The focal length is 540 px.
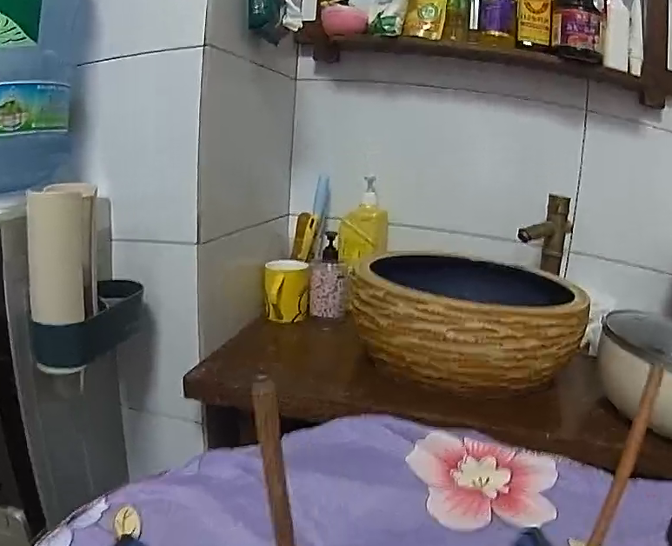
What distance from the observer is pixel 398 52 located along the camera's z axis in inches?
40.25

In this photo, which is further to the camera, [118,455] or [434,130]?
[434,130]

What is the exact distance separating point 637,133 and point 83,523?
3.683 feet

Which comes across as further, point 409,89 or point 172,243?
point 409,89

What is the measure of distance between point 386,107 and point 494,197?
0.282 meters

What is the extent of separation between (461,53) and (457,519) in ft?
2.743

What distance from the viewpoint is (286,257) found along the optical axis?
1.148m

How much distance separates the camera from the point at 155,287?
31.67 inches

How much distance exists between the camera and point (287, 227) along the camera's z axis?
3.750ft

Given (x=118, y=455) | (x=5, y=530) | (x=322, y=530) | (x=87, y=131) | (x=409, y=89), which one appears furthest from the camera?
(x=409, y=89)

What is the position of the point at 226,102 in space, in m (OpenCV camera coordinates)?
(-0.167, -0.273, 0.798)

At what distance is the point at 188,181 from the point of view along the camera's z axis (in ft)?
2.479

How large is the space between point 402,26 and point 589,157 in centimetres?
44.2

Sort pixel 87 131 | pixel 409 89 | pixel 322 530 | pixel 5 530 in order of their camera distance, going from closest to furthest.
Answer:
1. pixel 322 530
2. pixel 5 530
3. pixel 87 131
4. pixel 409 89

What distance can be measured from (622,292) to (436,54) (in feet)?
1.997

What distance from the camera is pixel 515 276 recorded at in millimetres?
948

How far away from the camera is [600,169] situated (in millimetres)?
975

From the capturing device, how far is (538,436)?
62.7cm

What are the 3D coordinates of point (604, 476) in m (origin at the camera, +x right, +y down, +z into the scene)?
(0.297, 0.209, 0.498)

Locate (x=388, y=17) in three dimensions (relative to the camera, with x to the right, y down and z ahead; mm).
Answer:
(95, -488, 924)

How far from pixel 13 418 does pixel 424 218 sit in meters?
0.831

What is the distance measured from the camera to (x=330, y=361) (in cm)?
82.9

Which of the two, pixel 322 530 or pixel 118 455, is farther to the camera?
pixel 118 455
